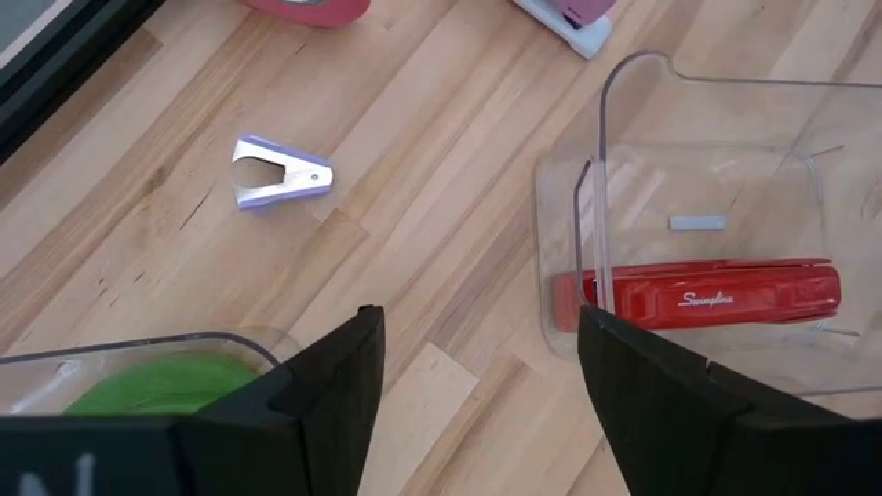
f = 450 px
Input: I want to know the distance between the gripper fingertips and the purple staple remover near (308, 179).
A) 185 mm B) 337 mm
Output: A
